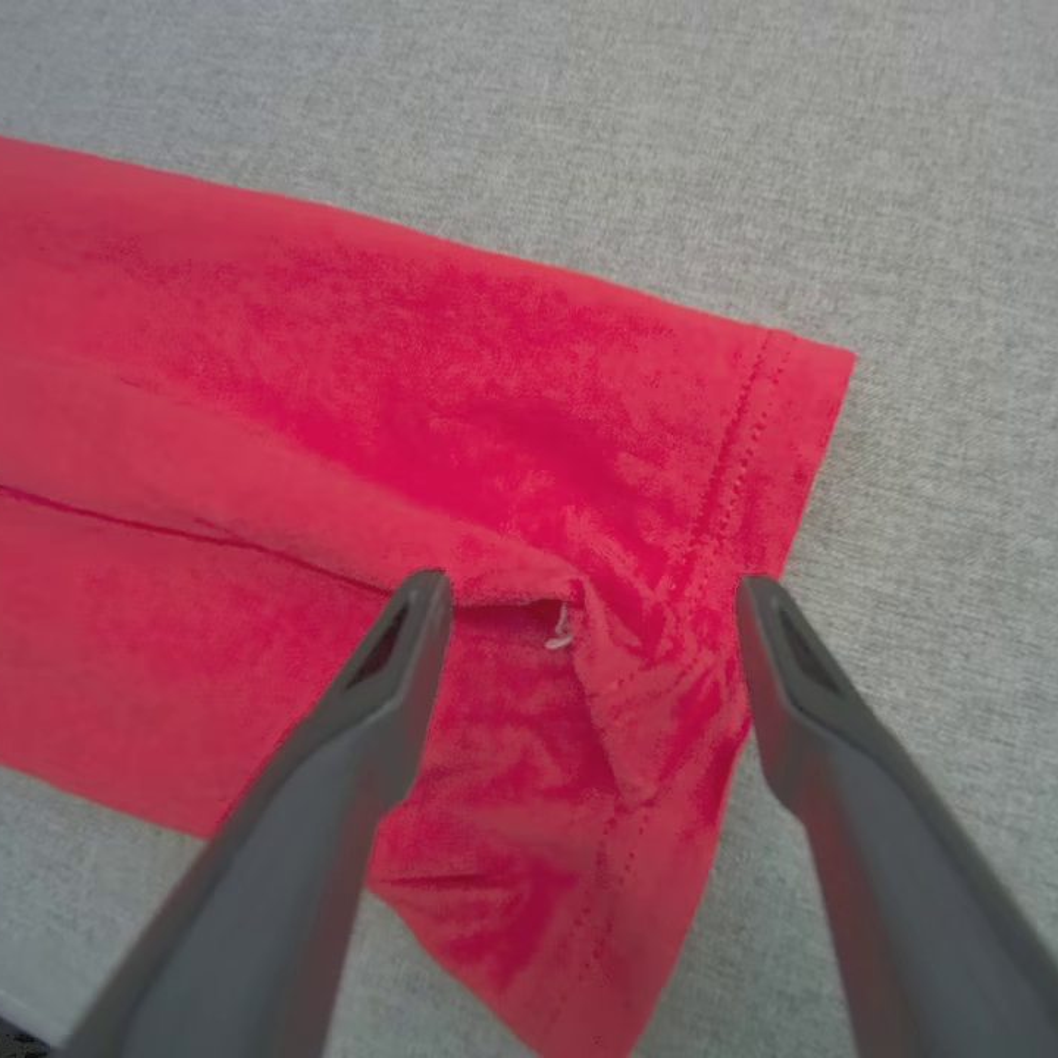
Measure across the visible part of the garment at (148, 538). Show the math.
Real size ≈ 14.2 cm
Endpoints: (76, 794), (246, 192)
Size in pixels = √((246 − 76)² + (794 − 192)²) = 626 px
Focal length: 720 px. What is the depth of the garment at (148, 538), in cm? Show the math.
Distance = focal length × real size / size in pixels = 720 × 14.2 / 626 = 16.3 cm
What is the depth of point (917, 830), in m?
0.066
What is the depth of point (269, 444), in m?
0.157
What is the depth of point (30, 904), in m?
0.157
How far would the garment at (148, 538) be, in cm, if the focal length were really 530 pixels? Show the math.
Distance = focal length × real size / size in pixels = 530 × 14.2 / 626 = 12.0 cm
